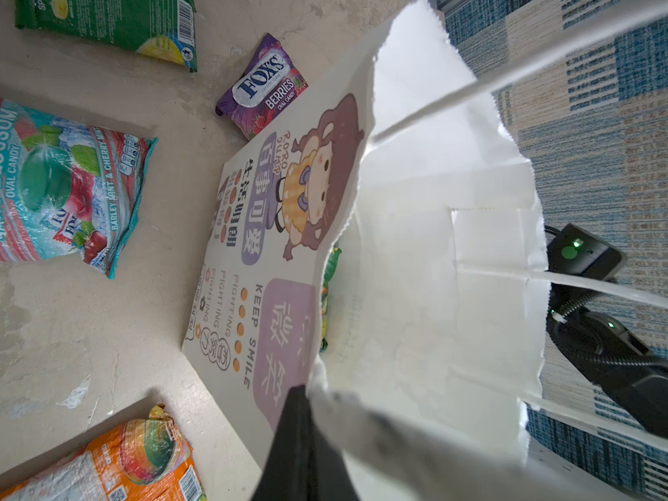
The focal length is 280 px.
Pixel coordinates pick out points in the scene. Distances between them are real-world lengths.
- pixel (568, 189) to pixel (506, 107) dist: 19.9 cm
- pixel (543, 17) distance from lens: 55.7 cm
- pixel (4, 102) depth: 18.8 cm
